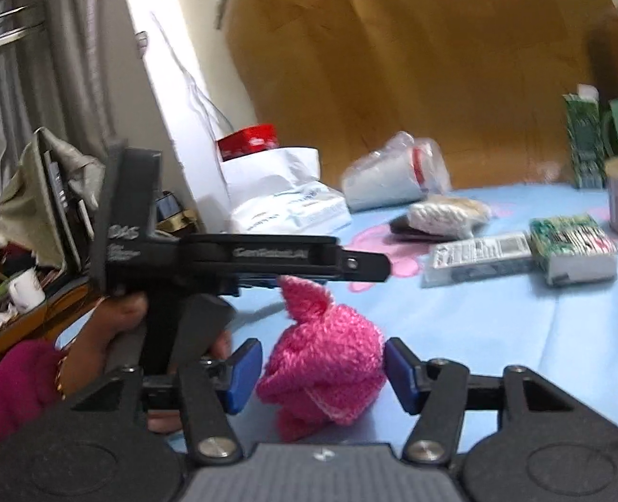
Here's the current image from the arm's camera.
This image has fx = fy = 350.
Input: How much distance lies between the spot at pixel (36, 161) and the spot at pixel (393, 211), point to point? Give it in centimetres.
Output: Around 85.4 cm.
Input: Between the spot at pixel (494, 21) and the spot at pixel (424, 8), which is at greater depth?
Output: The spot at pixel (424, 8), it's more distant.
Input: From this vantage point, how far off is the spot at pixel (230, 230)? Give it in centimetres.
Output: The camera is 45.5 cm from the spot at pixel (230, 230).
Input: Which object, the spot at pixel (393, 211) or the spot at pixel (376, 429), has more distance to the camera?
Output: The spot at pixel (393, 211) is deeper.
